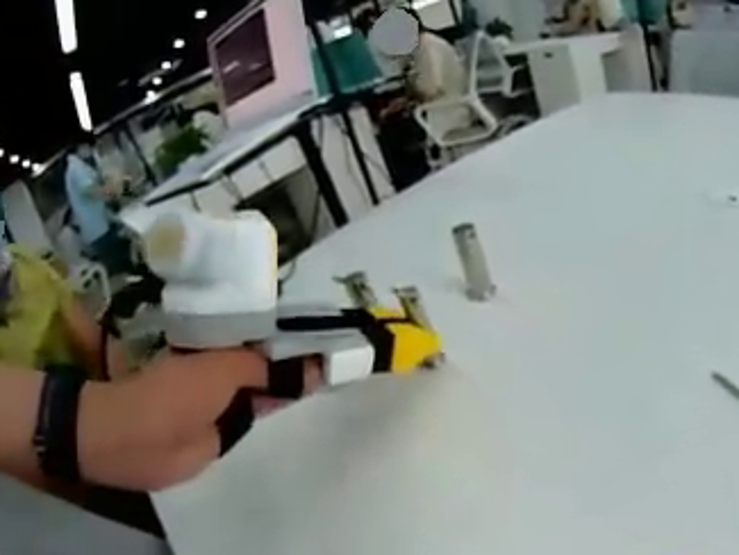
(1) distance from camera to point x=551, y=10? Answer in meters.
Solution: about 4.38 m
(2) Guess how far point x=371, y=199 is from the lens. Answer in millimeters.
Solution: about 2204 mm
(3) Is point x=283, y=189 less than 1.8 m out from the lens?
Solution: no
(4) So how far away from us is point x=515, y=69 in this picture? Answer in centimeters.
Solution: about 346 cm
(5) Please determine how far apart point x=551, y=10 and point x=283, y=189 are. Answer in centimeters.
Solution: about 381 cm
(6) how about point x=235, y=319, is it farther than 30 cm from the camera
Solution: no
